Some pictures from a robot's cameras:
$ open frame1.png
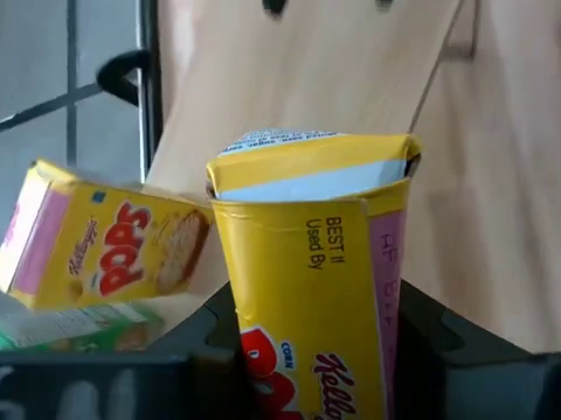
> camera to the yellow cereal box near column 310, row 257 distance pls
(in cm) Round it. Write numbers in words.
six centimetres
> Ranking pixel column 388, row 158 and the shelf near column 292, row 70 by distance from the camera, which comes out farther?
the shelf near column 292, row 70
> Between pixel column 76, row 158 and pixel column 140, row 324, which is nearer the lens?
pixel column 140, row 324
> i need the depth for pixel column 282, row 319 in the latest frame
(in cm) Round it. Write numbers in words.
six centimetres
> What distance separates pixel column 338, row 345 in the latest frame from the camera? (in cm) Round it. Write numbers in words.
six centimetres
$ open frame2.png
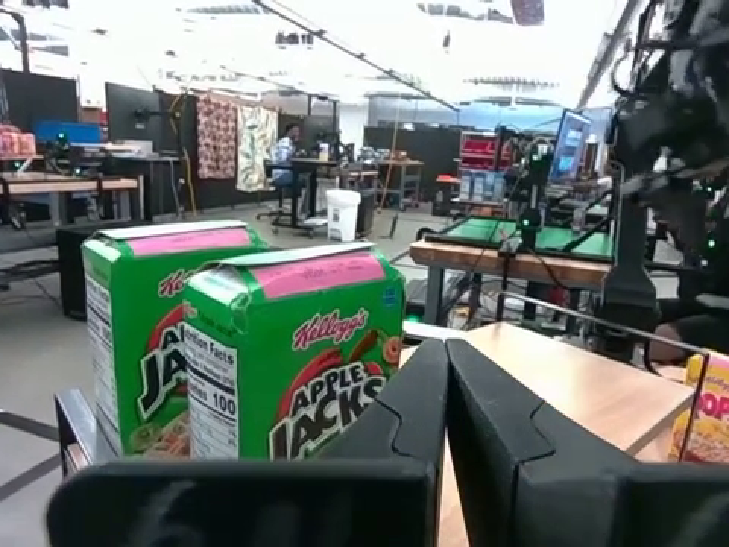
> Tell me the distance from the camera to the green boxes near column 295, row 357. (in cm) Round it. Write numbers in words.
seventeen centimetres
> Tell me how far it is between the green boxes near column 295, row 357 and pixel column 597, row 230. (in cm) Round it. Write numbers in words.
two hundred nine centimetres
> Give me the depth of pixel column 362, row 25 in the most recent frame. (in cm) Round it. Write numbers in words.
five hundred eleven centimetres
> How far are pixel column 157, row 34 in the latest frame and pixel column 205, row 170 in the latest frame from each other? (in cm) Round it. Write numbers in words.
one hundred thirty-nine centimetres
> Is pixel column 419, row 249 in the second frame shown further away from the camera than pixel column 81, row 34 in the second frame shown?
no
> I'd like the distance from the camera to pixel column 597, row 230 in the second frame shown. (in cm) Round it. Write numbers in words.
one hundred ninety-nine centimetres
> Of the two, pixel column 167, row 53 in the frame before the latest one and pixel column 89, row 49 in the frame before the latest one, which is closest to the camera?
pixel column 167, row 53 in the frame before the latest one
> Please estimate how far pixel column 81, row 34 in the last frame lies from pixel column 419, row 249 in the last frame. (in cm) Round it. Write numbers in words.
four hundred fifty centimetres
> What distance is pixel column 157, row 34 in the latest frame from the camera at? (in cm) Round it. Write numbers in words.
five hundred four centimetres
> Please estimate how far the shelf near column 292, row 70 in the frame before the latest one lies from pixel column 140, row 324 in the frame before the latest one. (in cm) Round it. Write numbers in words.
twenty-one centimetres
